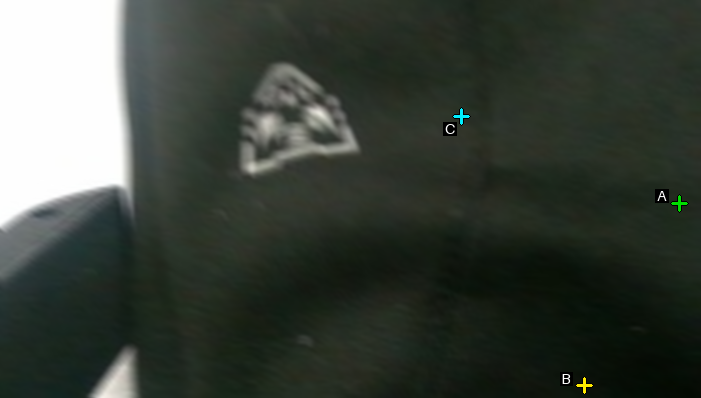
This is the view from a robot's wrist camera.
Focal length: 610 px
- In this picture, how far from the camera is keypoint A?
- 0.087 m.
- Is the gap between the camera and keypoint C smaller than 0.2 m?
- Yep.
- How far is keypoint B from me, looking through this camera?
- 0.080 m.
